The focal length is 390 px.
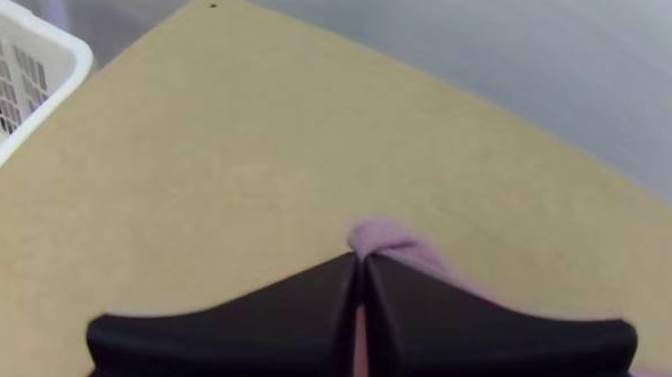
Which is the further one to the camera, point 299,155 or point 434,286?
point 299,155

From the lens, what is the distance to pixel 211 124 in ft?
0.858

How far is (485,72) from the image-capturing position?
395 mm

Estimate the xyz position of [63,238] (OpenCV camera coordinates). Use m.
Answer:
(-0.162, 0.033, 0.192)

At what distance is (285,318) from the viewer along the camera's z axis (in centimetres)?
5.7

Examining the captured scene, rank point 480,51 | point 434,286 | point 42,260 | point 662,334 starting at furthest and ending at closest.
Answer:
1. point 480,51
2. point 662,334
3. point 42,260
4. point 434,286

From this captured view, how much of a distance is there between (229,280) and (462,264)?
0.462ft

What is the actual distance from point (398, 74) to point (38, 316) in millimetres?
328

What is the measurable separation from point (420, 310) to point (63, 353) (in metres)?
0.197

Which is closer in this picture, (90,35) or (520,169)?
(520,169)

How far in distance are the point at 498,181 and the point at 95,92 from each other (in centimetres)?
31.9

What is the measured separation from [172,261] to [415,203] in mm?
156

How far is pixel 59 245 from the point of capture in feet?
0.619

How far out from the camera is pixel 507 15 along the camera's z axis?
339 mm

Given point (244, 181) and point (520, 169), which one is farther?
point (520, 169)

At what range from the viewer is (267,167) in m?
0.251

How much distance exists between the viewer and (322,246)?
22.7 cm

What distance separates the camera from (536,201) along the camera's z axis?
28.1 cm

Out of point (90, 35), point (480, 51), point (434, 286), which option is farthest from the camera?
point (90, 35)

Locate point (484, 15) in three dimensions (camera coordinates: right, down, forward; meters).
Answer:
(0.148, -0.173, 0.348)

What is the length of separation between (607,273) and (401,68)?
0.828 ft

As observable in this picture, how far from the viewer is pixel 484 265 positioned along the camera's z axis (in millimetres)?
239

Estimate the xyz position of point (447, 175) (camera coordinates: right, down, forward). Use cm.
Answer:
(8.1, -0.9, 27.7)
